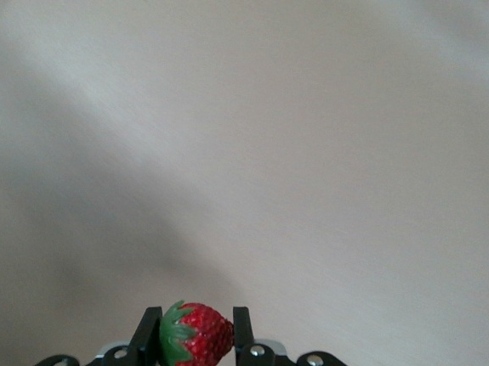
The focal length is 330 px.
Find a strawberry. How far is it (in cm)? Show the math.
Position in the image: (196, 335)
Edges: (163, 316), (216, 364)
Span in pixels = √((216 - 163)² + (364 - 316)²) = 72 px
Real span ≈ 2.9 cm
Depth = focal length · real span / span in pixels = 330 · 2.9 / 72 = 13.3 cm
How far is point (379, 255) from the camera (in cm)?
23.8
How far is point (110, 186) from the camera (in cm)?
25.4
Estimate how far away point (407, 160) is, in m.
0.248
